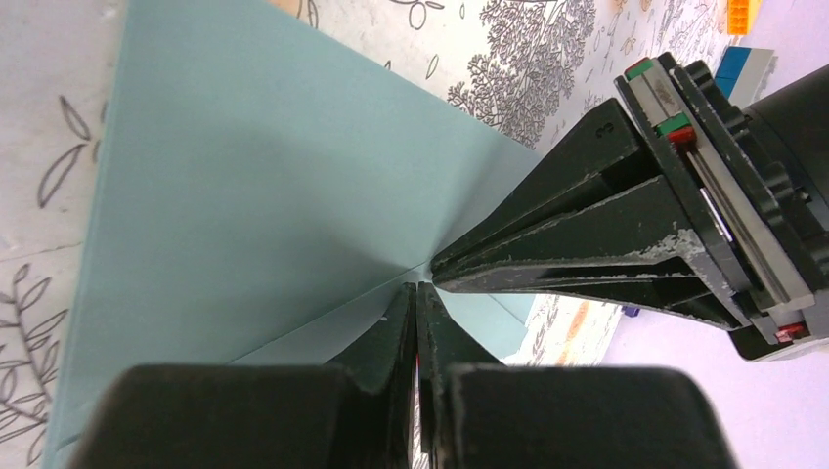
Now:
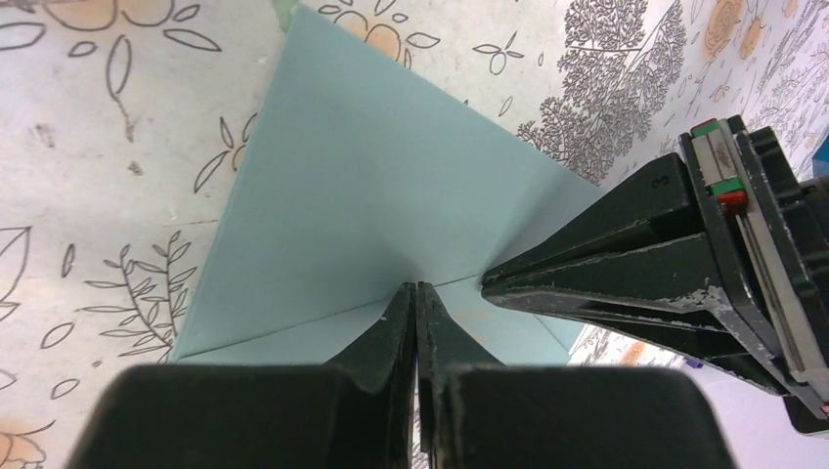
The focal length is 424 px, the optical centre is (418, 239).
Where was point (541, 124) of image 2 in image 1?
[471, 85]
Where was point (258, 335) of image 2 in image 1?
hidden
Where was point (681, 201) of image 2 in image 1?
[631, 146]
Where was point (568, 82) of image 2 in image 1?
[493, 37]
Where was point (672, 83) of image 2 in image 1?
[588, 36]
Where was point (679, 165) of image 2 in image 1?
[621, 110]
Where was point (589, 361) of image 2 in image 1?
[543, 329]
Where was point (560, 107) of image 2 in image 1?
[488, 66]
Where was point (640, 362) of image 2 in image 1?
[587, 322]
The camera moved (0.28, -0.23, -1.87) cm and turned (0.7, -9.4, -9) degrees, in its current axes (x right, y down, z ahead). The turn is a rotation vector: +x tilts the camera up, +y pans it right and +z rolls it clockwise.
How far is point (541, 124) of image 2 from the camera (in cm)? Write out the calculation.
In image 1: (471, 85)
Lens distortion: small
Corrected for the turn = (471, 85) rotated by (-0.7, 9.4, 9) degrees = (567, 101)
Shift in x = 567 - 541 = 26 px
Pixels from centre = 567 - 418 = 149 px
Depth = (focal length * move right - pixels from centre * move ahead) / shift = (424 * 0.28 - 149 * (-1.87)) / 26 = (118.72 - (-278.63)) / 26 = 397.35 / 26 = 15.3 cm
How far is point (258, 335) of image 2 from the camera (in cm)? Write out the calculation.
In image 1: hidden, so can't triangulate
Estimated depth ≈ 12.5 cm
